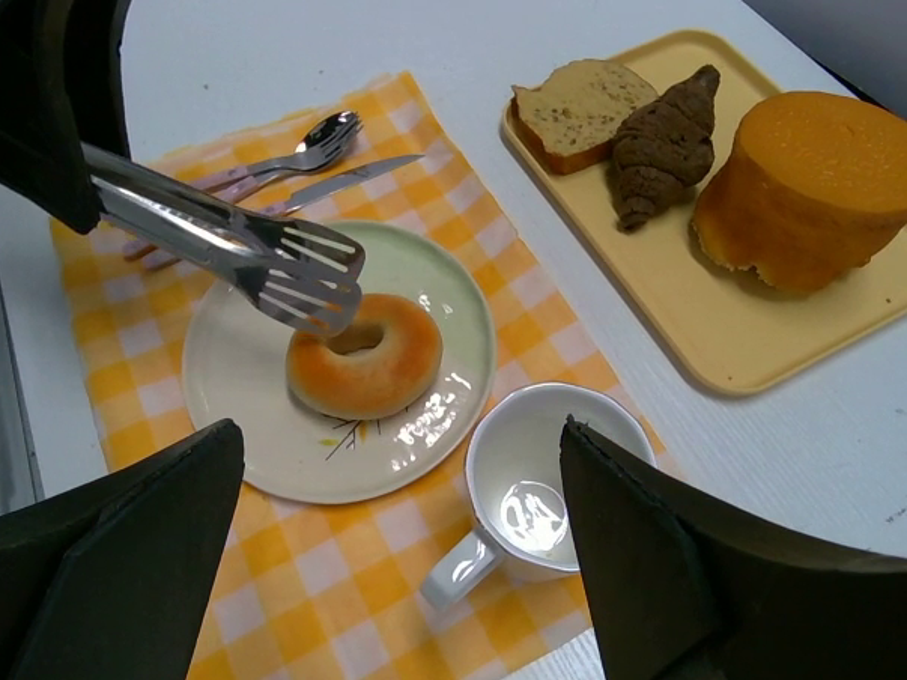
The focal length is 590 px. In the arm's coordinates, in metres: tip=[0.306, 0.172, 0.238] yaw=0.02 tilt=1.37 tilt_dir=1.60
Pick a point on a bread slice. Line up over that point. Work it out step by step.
Bread slice: pixel (567, 119)
Where the gripper would land: (422, 570)
Offset right in the image: about 0.111 m
Offset up in the image: about 0.333 m
Image right, in the arm's axes = (cos(yaw), sin(yaw)) = (cos(0.02), sin(0.02)) = (1.000, 0.020)
Image up, in the arm's axes = (-sin(yaw), cos(yaw)) = (-0.020, 1.000)
Move = offset right * image right + offset up * image up = 0.111 * (1.000, 0.020) + 0.333 * (-0.020, 1.000) = (0.104, 0.335) m
Target = tip + move = (0.306, 0.172) + (0.104, 0.335) = (0.410, 0.507) m
Distance to move = sqrt(0.104^2 + 0.335^2) = 0.351 m
Lined up before the move (within 0.02 m)? 0.351 >= 0.02, so no
